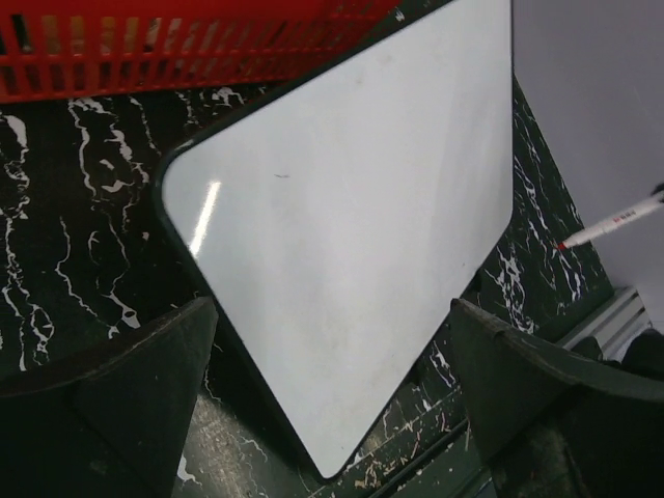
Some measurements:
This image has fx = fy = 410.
the black marbled table at (73, 208) distance to camera (centimeters):
31
spatial distance the point at (360, 217) to the point at (250, 81) (centimeters):
22
the point at (585, 73) or the point at (512, 366) farther away:
point at (585, 73)
the marker at (612, 222) z-depth (centimeters):
31
lens-to-whiteboard at (353, 229) distance (centimeters):
28
the red basket at (177, 43) distance from lens (centimeters):
30
line length the red basket at (177, 43) to the point at (512, 366) (centimeters):
32
farther item, the point at (250, 81) vs the point at (319, 280):
point at (250, 81)
